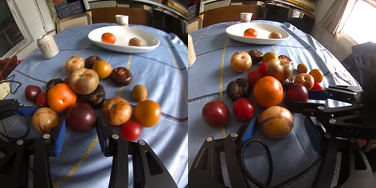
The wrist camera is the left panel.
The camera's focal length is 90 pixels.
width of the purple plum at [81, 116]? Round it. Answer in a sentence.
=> The span of the purple plum at [81, 116] from edge to edge is 4 centimeters.
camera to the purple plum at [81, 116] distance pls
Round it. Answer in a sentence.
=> The purple plum at [81, 116] sits 10 centimeters from the camera.
